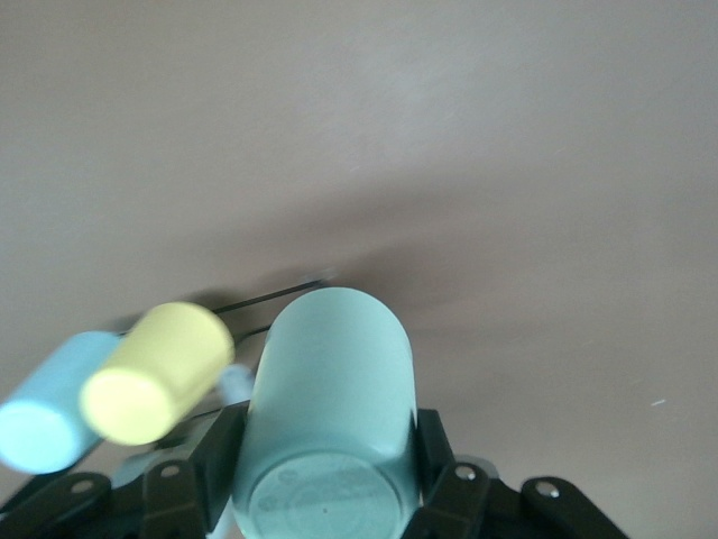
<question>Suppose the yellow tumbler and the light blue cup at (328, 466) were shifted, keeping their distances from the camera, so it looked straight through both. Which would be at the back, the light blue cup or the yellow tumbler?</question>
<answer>the yellow tumbler</answer>
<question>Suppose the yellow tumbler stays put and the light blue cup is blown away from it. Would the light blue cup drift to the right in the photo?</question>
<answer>yes</answer>
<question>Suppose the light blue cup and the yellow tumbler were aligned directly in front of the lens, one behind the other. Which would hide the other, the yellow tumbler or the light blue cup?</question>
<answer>the light blue cup</answer>
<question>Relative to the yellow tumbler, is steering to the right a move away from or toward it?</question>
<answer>away from</answer>
